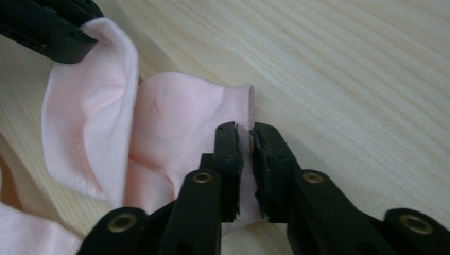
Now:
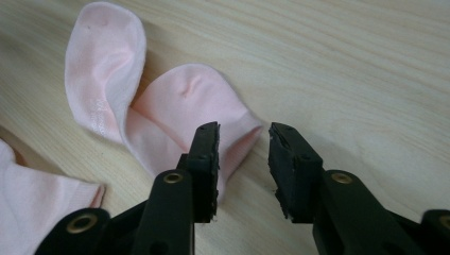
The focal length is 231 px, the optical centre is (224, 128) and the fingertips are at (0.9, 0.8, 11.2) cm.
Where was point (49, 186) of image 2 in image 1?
[37, 235]
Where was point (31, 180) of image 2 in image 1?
[15, 226]
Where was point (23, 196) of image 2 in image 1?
[2, 246]
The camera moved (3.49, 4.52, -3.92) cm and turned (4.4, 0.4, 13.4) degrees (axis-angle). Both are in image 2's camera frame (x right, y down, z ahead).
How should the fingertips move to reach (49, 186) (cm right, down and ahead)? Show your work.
In image 1: (37, 235)
Lens distortion: small
Corrected for the turn = (37, 235) rotated by (-4.4, -0.4, -13.4) degrees = (59, 302)
Shift in y = 302 - 186 = 116 px
Pixels from centre = 302 - 128 = 174 px
Depth = (focal length * move down - pixels from centre * move ahead) / shift = (231 * 4.52 - 174 * (-3.92)) / 116 = (1044.12 - (-682.08)) / 116 = 1726.2 / 116 = 14.9 cm
Right of the camera = (x - centre x) * depth / focal length = (49 - 224) * 14.9 / 231 = -11.3 cm
Down from the camera = (y - centre y) * depth / focal length = (186 - 128) * 14.9 / 231 = 3.7 cm
From the fingertips = (right, down, depth) - fingertips = (-11.3, 3.7, 14.9) - (0.9, 0.8, 11.2) = (-12.2, 2.9, 3.7) cm
Would the fingertips close on that exact spot? no
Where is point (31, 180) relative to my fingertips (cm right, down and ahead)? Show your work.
In image 1: (15, 226)
Lens distortion: small
Corrected for the turn = (15, 226) rotated by (-4.4, -0.4, -13.4) degrees = (35, 297)
Shift in y = 297 - 180 = 117 px
Pixels from centre = 297 - 128 = 169 px
Depth = (focal length * move down - pixels from centre * move ahead) / shift = (231 * 4.52 - 169 * (-3.92)) / 117 = (1044.12 - (-662.48)) / 117 = 1706.6 / 117 = 14.6 cm
Right of the camera = (x - centre x) * depth / focal length = (31 - 224) * 14.6 / 231 = -12.2 cm
Down from the camera = (y - centre y) * depth / focal length = (180 - 128) * 14.6 / 231 = 3.3 cm
From the fingertips = (right, down, depth) - fingertips = (-12.2, 3.3, 14.6) - (0.9, 0.8, 11.2) = (-13.1, 2.5, 3.4) cm
Would the fingertips close on that exact spot? no
